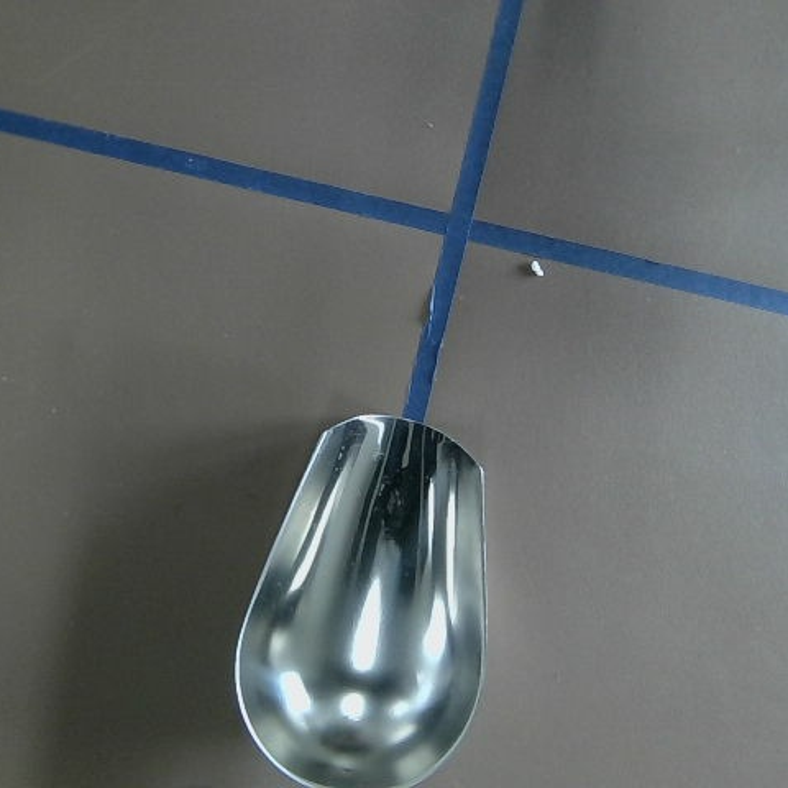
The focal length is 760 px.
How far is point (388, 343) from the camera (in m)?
0.341
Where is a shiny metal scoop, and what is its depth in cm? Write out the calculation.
Position in the image: (361, 636)
Edge pixels: (251, 601), (485, 601)
Span in pixels = 485 − 251 = 234 px
Real span ≈ 9.7 cm
Distance from the camera = focal length × real span ÷ span in pixels = 760 × 9.7 ÷ 234 = 31.5 cm
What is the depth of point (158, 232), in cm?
34.1
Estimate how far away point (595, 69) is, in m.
0.345
